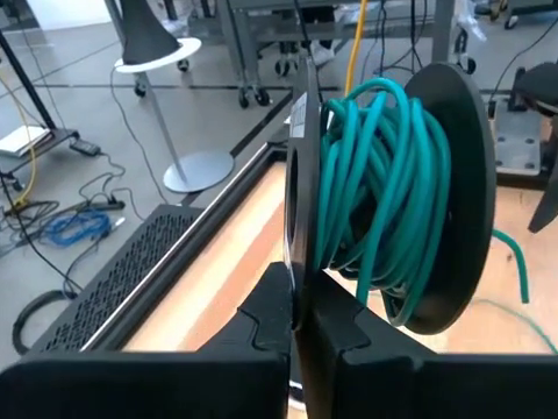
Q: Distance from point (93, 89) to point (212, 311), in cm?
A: 370 cm
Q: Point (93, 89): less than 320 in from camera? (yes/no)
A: yes
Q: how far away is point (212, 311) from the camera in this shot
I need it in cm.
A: 38 cm
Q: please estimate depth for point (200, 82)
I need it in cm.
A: 308 cm
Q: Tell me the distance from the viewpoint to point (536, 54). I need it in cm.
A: 236 cm
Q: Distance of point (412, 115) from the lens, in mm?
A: 95 mm
